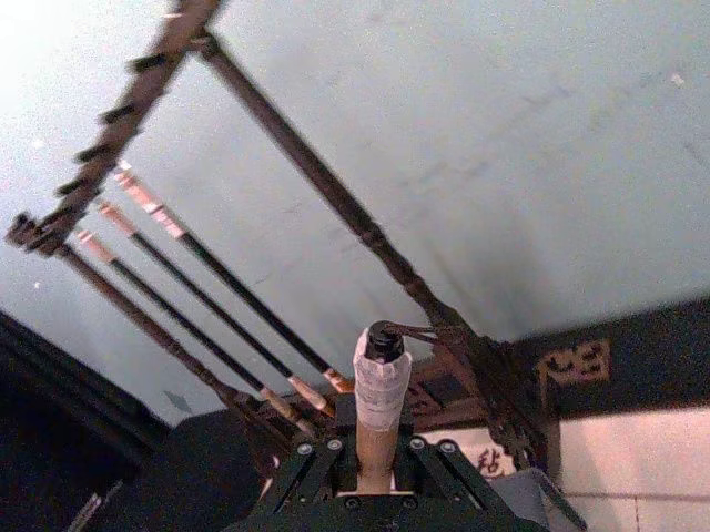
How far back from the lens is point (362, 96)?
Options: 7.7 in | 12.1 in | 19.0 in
12.1 in
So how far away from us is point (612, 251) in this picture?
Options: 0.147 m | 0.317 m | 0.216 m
0.317 m
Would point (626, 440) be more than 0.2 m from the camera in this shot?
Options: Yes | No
Yes
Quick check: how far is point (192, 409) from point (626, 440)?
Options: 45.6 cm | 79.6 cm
79.6 cm
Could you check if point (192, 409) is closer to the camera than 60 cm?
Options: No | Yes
No
